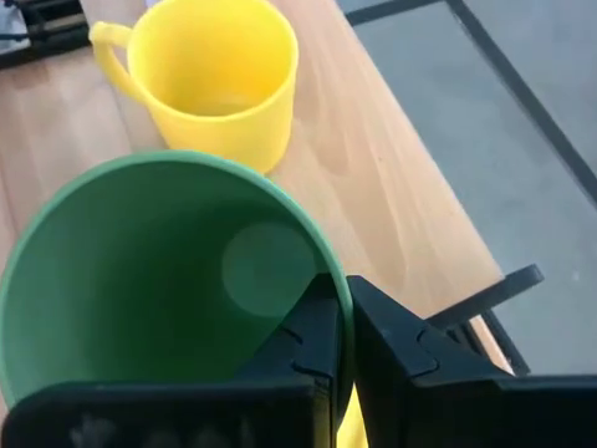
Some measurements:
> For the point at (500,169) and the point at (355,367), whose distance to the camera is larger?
The point at (500,169)
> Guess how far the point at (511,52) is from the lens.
About 165.5 cm
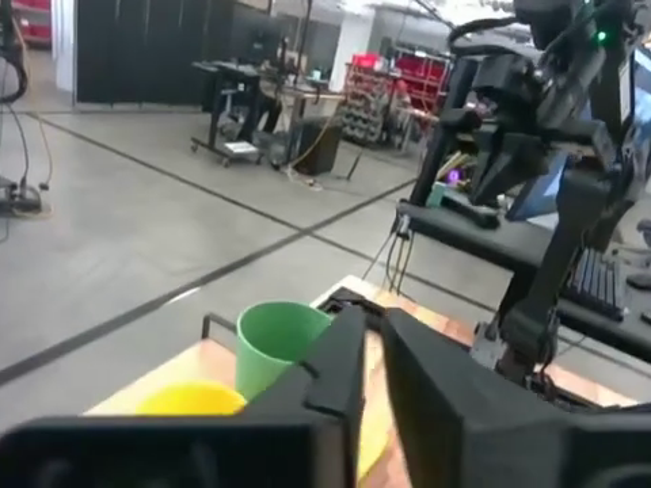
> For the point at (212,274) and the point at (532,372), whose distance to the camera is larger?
The point at (212,274)
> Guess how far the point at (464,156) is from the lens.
About 52.0 cm
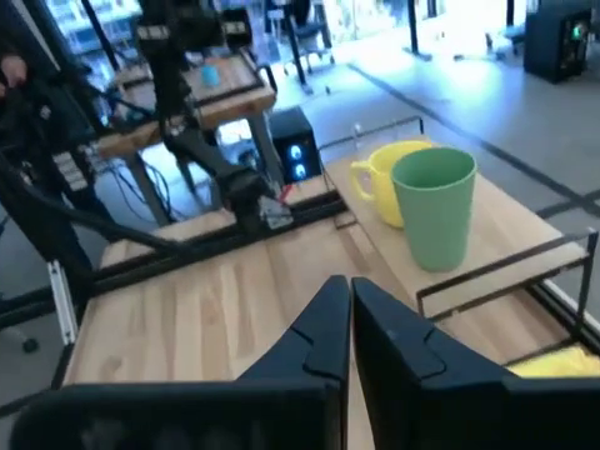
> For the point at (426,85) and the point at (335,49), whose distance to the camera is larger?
The point at (335,49)
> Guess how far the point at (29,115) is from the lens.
About 174.3 cm
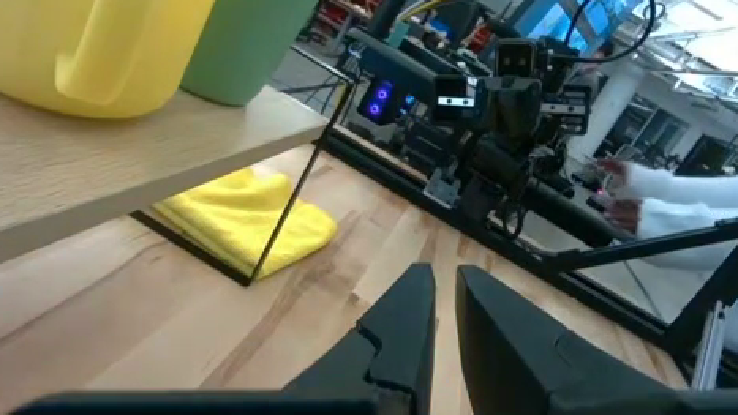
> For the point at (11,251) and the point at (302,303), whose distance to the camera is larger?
The point at (302,303)
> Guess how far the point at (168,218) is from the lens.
About 42.0 cm
